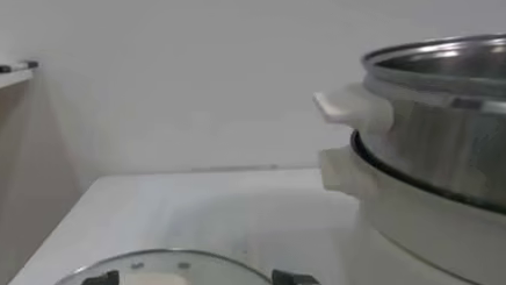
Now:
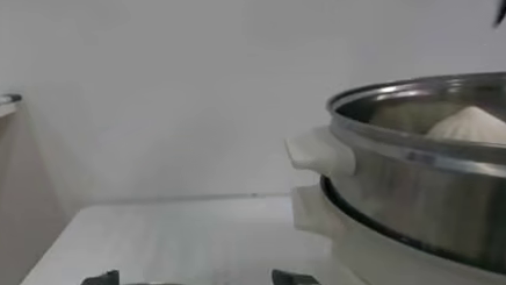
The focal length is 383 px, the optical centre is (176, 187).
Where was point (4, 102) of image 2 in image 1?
[20, 68]
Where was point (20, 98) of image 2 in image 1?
[36, 64]
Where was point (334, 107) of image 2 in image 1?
[370, 62]
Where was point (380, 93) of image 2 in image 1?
[417, 53]
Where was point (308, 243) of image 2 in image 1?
[329, 213]
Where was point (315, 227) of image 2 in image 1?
[345, 187]
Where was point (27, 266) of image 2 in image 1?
[43, 236]
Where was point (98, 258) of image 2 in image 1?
[113, 230]
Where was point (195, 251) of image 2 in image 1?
[214, 220]
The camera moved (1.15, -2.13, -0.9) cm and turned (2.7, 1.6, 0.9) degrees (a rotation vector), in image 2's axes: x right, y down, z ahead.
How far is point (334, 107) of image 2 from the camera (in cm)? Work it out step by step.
In image 1: (370, 62)
Lens distortion: small
Without the rotation = (370, 62) rotated by (-2.7, -1.6, -0.9) degrees = (352, 80)
Shift in y = 80 - 107 = -27 px
Pixels from centre = 80 - 187 = -107 px
Depth = (focal length · move down - pixels from centre · move ahead) / shift = (383 · (-2.13) - (-107) · (-0.9)) / (-27) = (-815.79 - 96.3) / (-27) = -912.09 / (-27) = 33.8 cm
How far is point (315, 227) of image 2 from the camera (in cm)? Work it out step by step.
In image 1: (345, 187)
Lens distortion: small
Without the rotation = (345, 187) rotated by (-2.7, -1.6, -0.9) degrees = (333, 202)
Shift in y = 202 - 227 = -25 px
Pixels from centre = 202 - 187 = 15 px
Depth = (focal length · move down - pixels from centre · move ahead) / shift = (383 · (-2.13) - 15 · (-0.9)) / (-25) = (-815.79 - (-13.5)) / (-25) = -802.29 / (-25) = 32.1 cm
